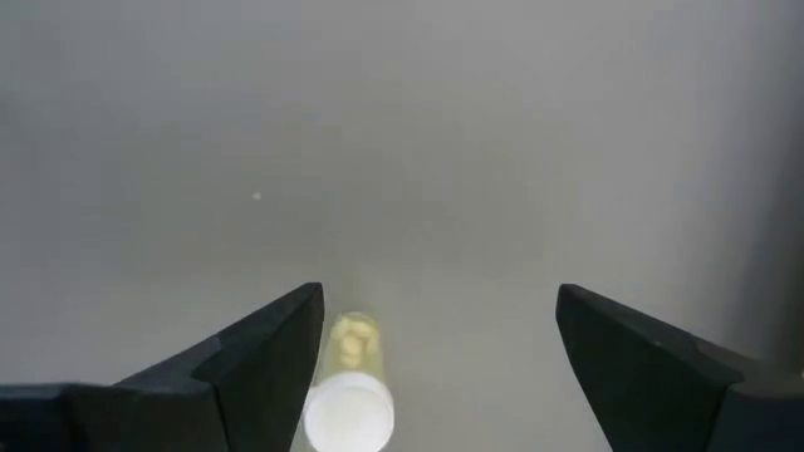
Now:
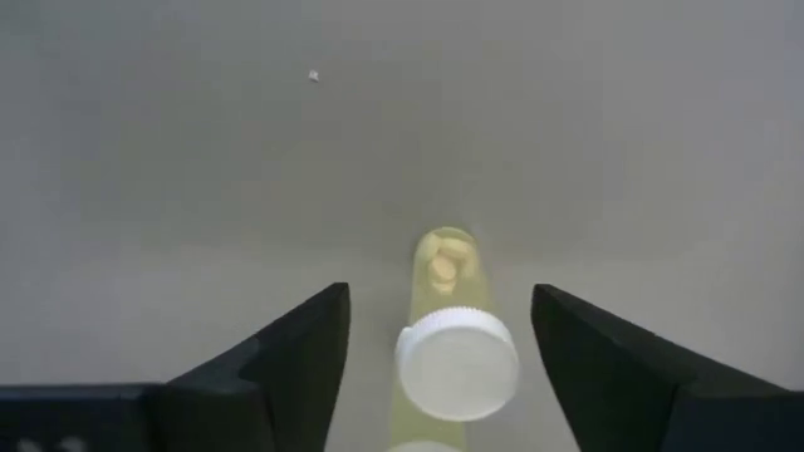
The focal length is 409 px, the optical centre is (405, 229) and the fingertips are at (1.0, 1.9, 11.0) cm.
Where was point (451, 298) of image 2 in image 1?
[356, 368]
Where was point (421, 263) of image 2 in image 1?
[334, 340]
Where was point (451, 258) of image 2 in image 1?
[358, 336]
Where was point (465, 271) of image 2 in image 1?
[368, 347]
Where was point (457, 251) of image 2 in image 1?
[363, 332]
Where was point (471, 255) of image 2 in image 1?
[374, 335]
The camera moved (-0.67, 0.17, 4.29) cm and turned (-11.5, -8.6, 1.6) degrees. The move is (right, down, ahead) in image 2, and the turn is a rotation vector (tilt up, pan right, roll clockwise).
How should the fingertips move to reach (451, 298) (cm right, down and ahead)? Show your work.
In image 1: (356, 368)
Lens distortion: small
Without the rotation = (356, 368) rotated by (11.5, 8.6, -1.6) degrees = (421, 281)
Disparity in x = 421 - 451 = -30 px
Pixels from centre = 421 - 405 = 16 px
Depth = (focal length * move right - pixels from centre * move ahead) / disparity = (409 * (-0.67) - 16 * 4.29) / (-30) = (-274.03 - 68.64) / (-30) = -342.67 / (-30) = 11.4 cm
Right of the camera = (x - centre x) * depth / focal length = (451 - 405) * 11.4 / 409 = 1.3 cm
Down from the camera = (y - centre y) * depth / focal length = (298 - 229) * 11.4 / 409 = 1.9 cm
From the fingertips = (right, down, depth) - fingertips = (1.3, 1.9, 11.4) - (1.0, 1.9, 11.0) = (0.3, 0.0, 0.4) cm
Between the fingers? yes
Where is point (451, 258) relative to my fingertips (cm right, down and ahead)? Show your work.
In image 1: (358, 336)
Lens distortion: small
Without the rotation = (358, 336) rotated by (11.5, 8.6, -1.6) degrees = (422, 251)
Disparity in x = 422 - 451 = -29 px
Pixels from centre = 422 - 405 = 17 px
Depth = (focal length * move right - pixels from centre * move ahead) / disparity = (409 * (-0.67) - 17 * 4.29) / (-29) = (-274.03 - 72.93) / (-29) = -346.96 / (-29) = 12.0 cm
Right of the camera = (x - centre x) * depth / focal length = (451 - 405) * 12.0 / 409 = 1.3 cm
Down from the camera = (y - centre y) * depth / focal length = (258 - 229) * 12.0 / 409 = 0.9 cm
From the fingertips = (right, down, depth) - fingertips = (1.3, 0.9, 12.0) - (1.0, 1.9, 11.0) = (0.3, -1.0, 1.0) cm
Between the fingers? maybe
